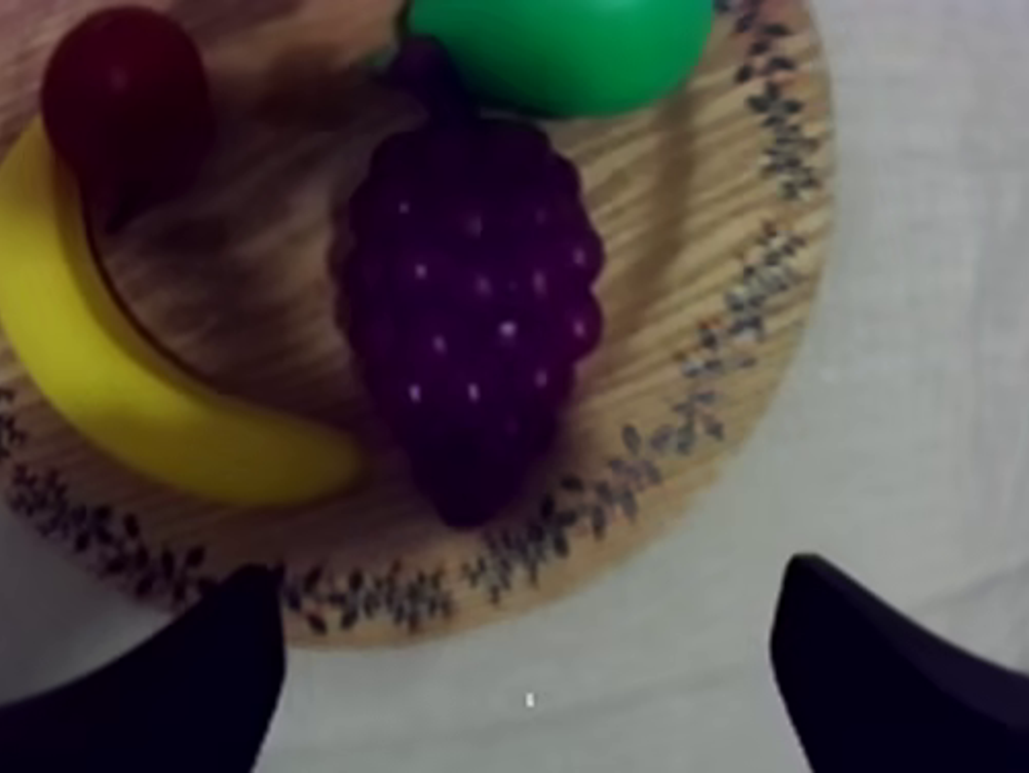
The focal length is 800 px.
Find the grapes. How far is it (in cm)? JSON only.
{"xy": [471, 309], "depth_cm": 20.3}
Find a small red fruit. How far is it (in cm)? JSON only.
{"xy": [126, 93], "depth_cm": 18.3}
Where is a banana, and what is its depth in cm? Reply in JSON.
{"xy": [113, 371], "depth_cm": 21.2}
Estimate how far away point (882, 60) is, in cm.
25.9
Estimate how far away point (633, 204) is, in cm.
25.3
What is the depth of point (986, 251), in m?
0.28
